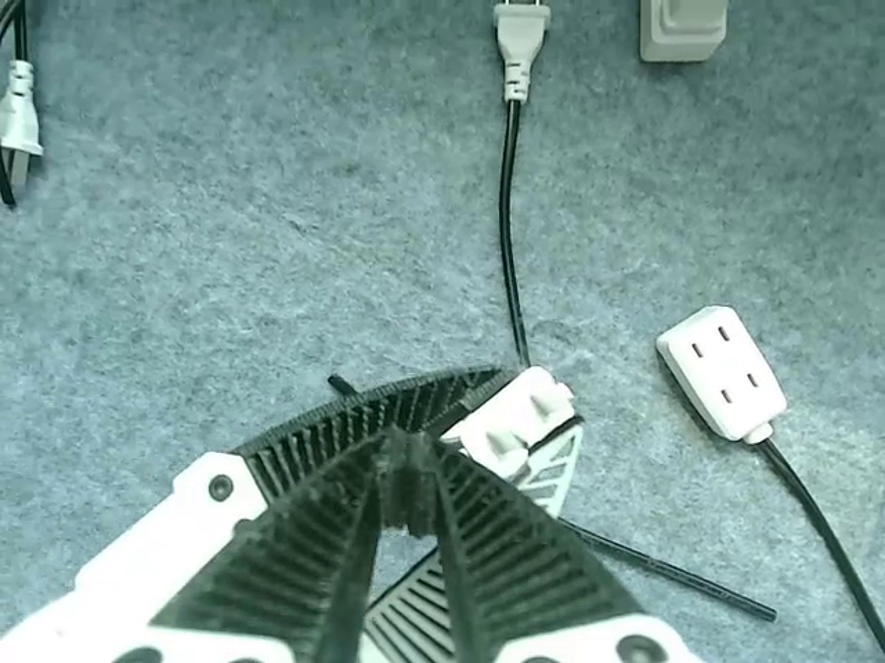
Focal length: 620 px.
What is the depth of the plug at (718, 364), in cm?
25.6
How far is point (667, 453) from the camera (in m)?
0.266
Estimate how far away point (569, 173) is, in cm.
26.9
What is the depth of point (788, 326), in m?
0.263
